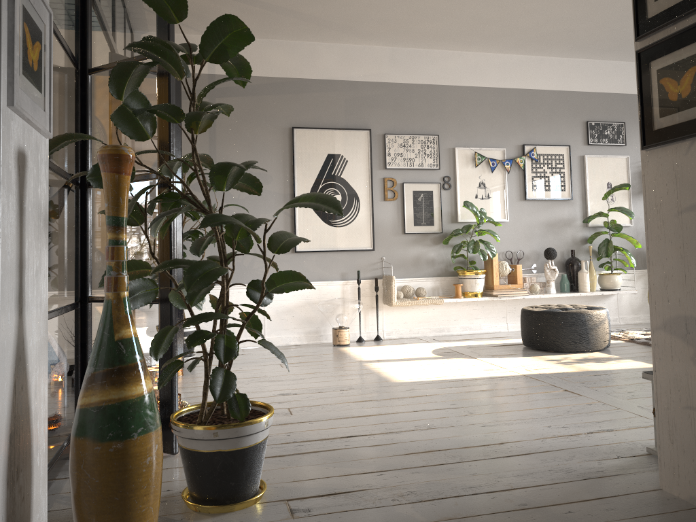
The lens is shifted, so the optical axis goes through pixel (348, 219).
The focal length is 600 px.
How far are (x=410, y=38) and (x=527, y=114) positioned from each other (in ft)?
5.26

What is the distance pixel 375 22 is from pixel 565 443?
163 inches

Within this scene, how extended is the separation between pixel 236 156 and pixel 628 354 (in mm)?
3837

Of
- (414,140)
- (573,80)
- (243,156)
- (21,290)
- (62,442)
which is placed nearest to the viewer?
(21,290)

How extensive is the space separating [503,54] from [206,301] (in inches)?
161

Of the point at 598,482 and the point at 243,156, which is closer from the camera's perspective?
the point at 598,482

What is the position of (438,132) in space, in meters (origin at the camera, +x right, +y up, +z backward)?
(0.95, 0.92, -6.33)

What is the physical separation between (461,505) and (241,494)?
0.73 metres

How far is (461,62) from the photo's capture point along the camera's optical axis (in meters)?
6.45

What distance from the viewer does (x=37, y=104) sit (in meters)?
1.53

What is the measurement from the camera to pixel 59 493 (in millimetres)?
2188

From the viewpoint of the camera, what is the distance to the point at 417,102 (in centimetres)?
629

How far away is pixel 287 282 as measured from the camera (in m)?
2.06

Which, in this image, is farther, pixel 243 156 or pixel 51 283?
pixel 243 156

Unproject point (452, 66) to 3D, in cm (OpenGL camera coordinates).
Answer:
(111, 163, -642)

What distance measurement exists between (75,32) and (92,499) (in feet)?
7.47

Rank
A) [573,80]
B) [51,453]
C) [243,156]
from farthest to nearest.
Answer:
[573,80]
[243,156]
[51,453]

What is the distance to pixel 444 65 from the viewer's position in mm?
6401

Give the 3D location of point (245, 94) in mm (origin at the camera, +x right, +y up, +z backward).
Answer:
(-1003, 1225, -5856)

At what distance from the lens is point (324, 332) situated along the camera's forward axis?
232 inches

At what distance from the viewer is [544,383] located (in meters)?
3.78

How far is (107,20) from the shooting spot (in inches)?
114

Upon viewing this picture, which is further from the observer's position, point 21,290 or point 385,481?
point 385,481
